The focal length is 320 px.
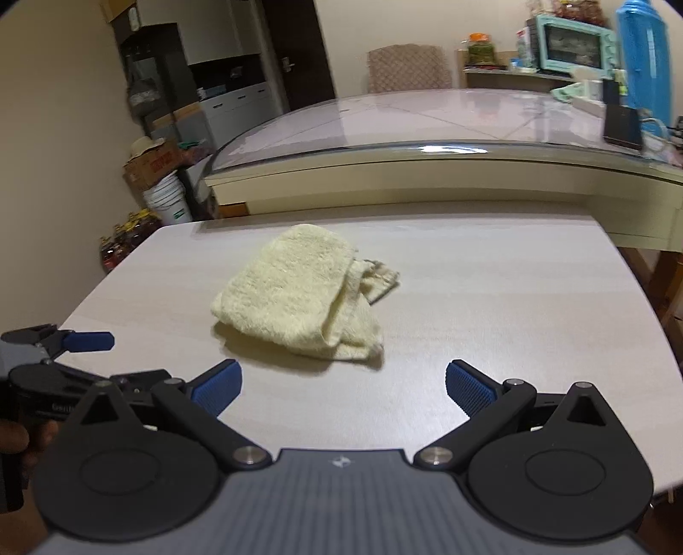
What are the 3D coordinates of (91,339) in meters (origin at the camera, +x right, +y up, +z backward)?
(-0.227, -0.045, -0.218)

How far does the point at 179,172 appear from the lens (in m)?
2.064

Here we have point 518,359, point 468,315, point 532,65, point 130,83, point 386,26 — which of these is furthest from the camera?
point 130,83

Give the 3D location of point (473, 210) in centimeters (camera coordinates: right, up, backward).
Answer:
(17.4, 10.6, -38.7)

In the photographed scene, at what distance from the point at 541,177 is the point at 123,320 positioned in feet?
1.945

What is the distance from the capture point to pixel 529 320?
0.768 ft

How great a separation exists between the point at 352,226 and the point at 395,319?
0.184 m

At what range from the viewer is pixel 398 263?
331mm

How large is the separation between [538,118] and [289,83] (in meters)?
3.374

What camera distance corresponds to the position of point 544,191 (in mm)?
355

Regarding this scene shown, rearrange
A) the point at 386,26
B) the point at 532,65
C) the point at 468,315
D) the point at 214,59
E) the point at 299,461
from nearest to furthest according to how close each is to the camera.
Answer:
the point at 299,461 → the point at 468,315 → the point at 532,65 → the point at 386,26 → the point at 214,59

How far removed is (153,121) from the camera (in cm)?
202.1

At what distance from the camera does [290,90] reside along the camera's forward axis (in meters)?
3.018

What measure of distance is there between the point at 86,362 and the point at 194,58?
2708 mm

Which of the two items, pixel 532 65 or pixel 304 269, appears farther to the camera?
pixel 532 65

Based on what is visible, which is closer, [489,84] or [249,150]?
[249,150]

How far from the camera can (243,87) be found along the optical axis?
274.5 centimetres

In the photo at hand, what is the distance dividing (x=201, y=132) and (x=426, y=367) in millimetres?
2730

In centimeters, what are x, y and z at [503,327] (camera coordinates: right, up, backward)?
(13.2, -3.0, -23.6)

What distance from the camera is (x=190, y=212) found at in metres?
2.230

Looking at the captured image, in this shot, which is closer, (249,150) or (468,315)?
(468,315)

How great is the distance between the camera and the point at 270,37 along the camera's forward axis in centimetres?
260.9

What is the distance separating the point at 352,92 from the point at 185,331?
1.799 meters
